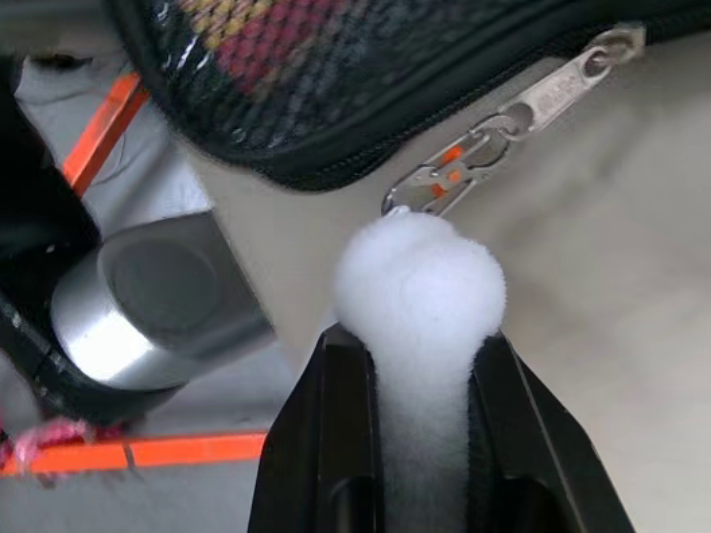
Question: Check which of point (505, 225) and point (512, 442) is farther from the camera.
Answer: point (505, 225)

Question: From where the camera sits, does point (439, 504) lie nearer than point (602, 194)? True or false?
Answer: true

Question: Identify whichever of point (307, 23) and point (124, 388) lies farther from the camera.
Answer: point (124, 388)

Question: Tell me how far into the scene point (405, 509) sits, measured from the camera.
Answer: roughly 7.1 cm

